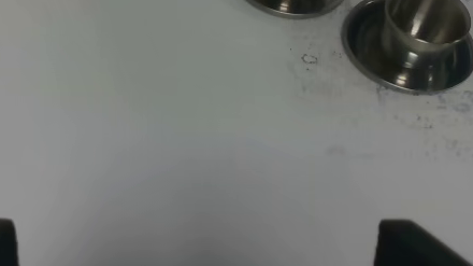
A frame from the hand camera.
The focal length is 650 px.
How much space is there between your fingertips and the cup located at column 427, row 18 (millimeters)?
The cup located at column 427, row 18 is 391 millimeters away.
